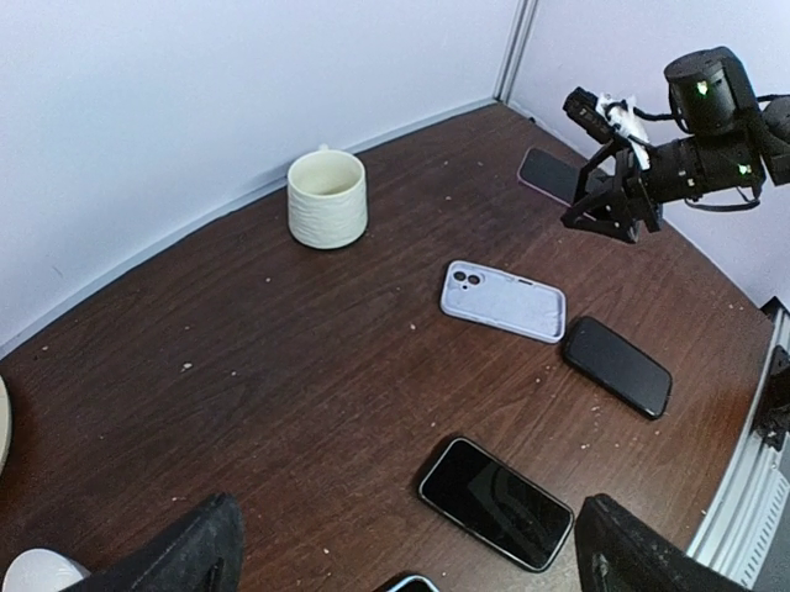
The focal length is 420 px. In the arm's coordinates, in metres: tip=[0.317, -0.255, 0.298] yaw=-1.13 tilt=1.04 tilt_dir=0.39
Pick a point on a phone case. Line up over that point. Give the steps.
Phone case: pixel (489, 296)
Where the gripper would land: (378, 554)
Error right in the picture ~ 0.120 m
Error up in the picture ~ 0.287 m
Picture right, in the arm's axes = (cos(yaw), sin(yaw)) = (cos(-1.13), sin(-1.13)) = (0.427, -0.904)
Picture up, in the arm's axes = (-sin(yaw), cos(yaw)) = (0.904, 0.427)
Move = error right * picture right + error up * picture up = 0.120 * (0.427, -0.904) + 0.287 * (0.904, 0.427) = (0.311, 0.014) m
Goal = tip + move = (0.317, -0.255) + (0.311, 0.014) = (0.628, -0.241) m
Length of the move = sqrt(0.311**2 + 0.014**2) = 0.311 m
Lined up before moving (within 0.02 m)? 0.311 >= 0.02, so no
